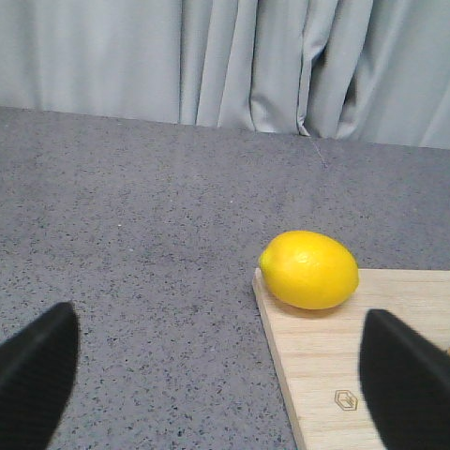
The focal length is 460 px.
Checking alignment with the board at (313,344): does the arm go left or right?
right

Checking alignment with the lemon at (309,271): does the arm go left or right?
right

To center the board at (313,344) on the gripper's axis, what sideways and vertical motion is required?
75 millimetres right, 162 millimetres down.

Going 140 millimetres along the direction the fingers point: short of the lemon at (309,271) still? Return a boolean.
True

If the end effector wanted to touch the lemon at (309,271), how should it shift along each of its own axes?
70 millimetres right, 102 millimetres down, 221 millimetres forward.

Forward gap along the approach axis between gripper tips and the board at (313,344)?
211 millimetres forward.

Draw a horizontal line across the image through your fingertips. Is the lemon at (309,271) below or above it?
Above.

